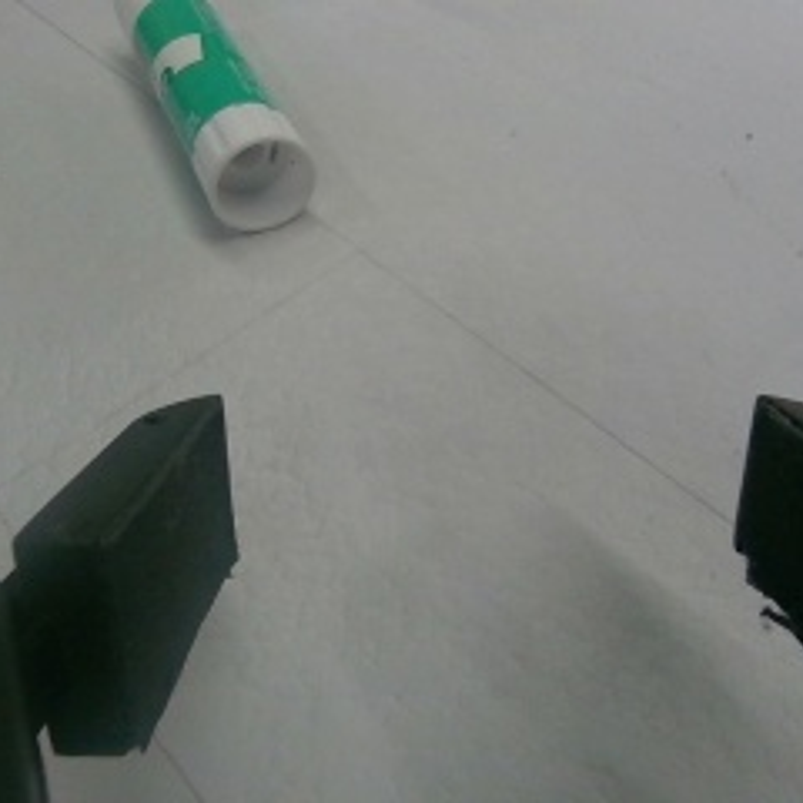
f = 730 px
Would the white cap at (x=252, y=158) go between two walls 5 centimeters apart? yes
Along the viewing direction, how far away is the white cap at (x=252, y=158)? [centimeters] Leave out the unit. 15.7
